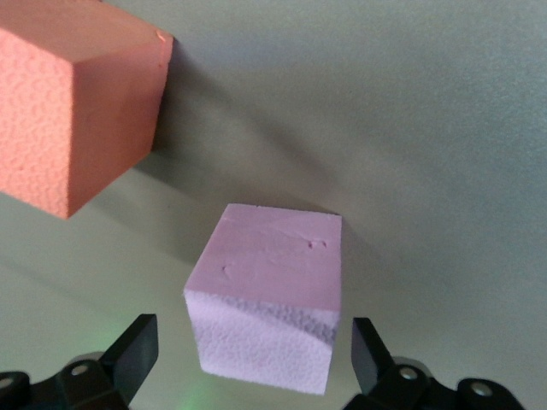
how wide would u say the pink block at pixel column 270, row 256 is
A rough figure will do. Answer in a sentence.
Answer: I'd say 6 cm.
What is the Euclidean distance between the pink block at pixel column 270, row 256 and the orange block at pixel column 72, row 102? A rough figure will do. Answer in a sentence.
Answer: They're about 9 cm apart.
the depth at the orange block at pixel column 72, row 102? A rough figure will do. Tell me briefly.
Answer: 9 cm or so.
